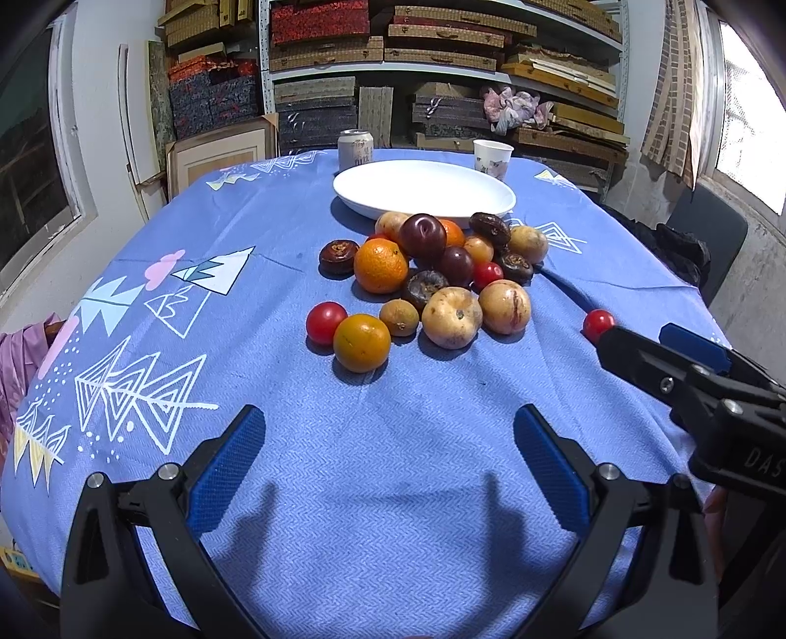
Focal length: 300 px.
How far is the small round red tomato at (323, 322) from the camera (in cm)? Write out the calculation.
Physical size ≈ 3.2 cm
Edge pixels: (312, 342), (335, 302)
Apparent size = √((335 − 312)² + (342 − 302)²) = 46 px
Depth = focal length × physical size ÷ apparent size = 300 × 3.2 ÷ 46 = 20.9 cm
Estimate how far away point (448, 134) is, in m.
1.24
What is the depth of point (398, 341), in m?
0.22
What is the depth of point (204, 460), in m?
0.07
